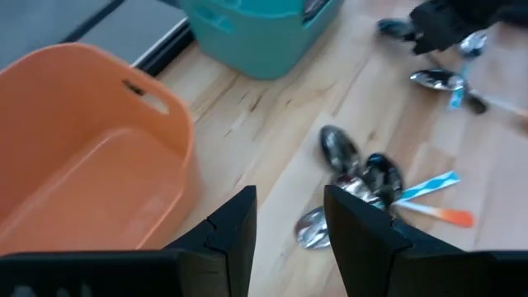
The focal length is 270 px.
**The orange bin near (100, 177): left or right of the hand?**
left

**Up-down offset from the TCP line to the teal bin near (257, 34), per the wrist camera, in centimeters?**
up: 7.6 cm

**Would the gripper still be short of the teal bin near (257, 34) after advancing 46 cm in the direction it points?**
nope

**Measure the sideways offset of the teal bin near (257, 34) from the jaws. Report lengths in centimeters.**
left: 2.1 cm

**How much does the wrist need to advance for the fingertips to be even with the orange bin near (100, 177), in centimeters?**
18.2 cm

